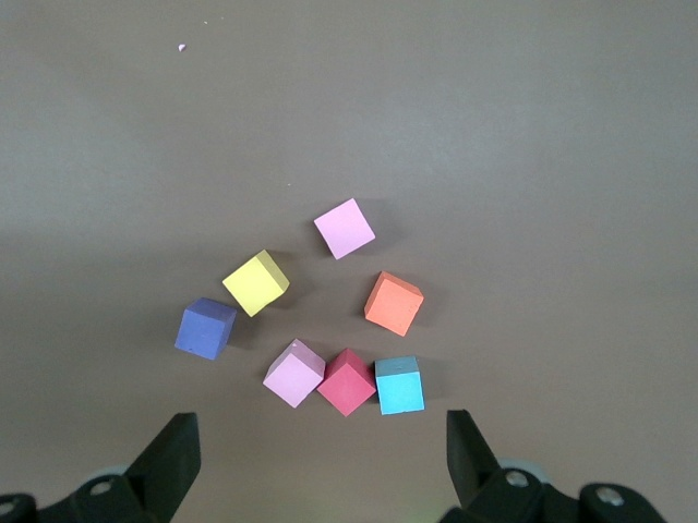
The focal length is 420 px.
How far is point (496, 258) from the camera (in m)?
0.61
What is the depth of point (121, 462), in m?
0.68
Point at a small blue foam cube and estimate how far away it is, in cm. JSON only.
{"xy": [398, 378], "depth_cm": 59.1}
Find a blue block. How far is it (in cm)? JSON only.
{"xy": [207, 318], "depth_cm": 57.6}
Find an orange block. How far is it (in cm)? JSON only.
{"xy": [394, 302], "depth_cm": 56.4}
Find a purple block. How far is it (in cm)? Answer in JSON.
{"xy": [345, 229], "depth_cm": 54.5}
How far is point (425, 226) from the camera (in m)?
0.60
